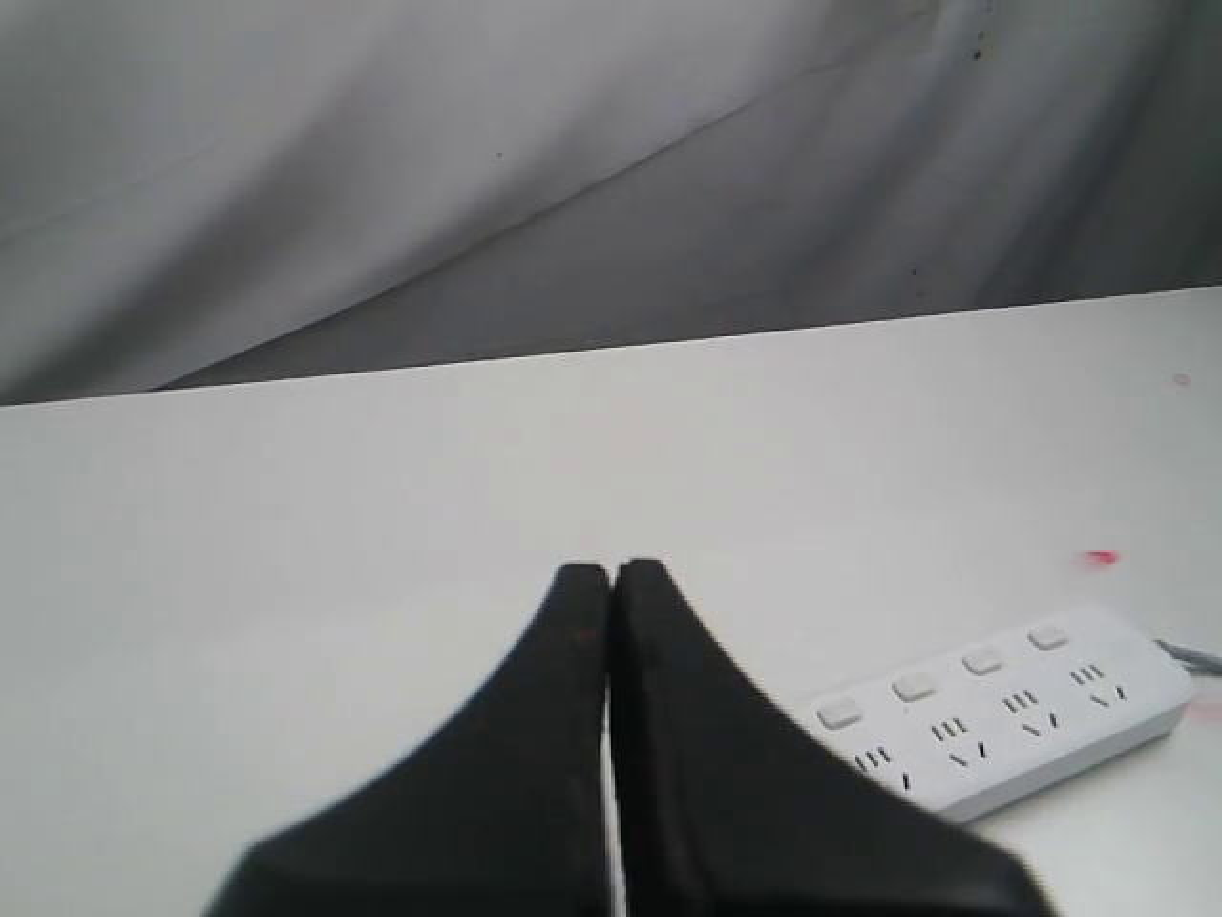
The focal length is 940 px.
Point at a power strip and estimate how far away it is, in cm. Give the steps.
Pixel: (1003, 717)
Endpoints: (975, 642), (1028, 793)
Size in pixels = √((1028 - 975)² + (793 - 642)²) = 160 px
Real size ≈ 7.3 cm
Distance from the camera = focal length · real size / size in pixels = 940 · 7.3 / 160 = 42.9 cm
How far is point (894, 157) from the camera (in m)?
1.040
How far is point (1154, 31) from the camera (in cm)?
105.2
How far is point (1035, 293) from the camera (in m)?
1.212
